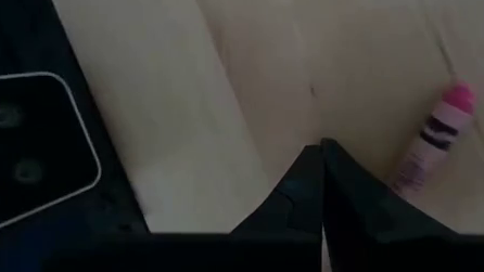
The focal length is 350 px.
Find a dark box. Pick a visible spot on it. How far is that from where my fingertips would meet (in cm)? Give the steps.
Where the fingertips would meet: pixel (322, 158), depth ≈ 10.9 cm
Dark box: pixel (3, 151), depth ≈ 10.1 cm
Forward = object depth − fingertip depth = 10.1 − 10.9 = -0.8 cm
Right of the fingertips ≈ -9.3 cm
Down from the fingertips ≈ -0.3 cm
Total distance = √(forward² + right² + down²) = √((-0.8)² + (-9.3)² + (-0.3)²) = 9.3 cm
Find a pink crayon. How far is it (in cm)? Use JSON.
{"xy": [432, 142], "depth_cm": 9.0}
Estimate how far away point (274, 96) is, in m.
0.104
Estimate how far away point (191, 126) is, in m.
0.116
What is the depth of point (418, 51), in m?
0.089
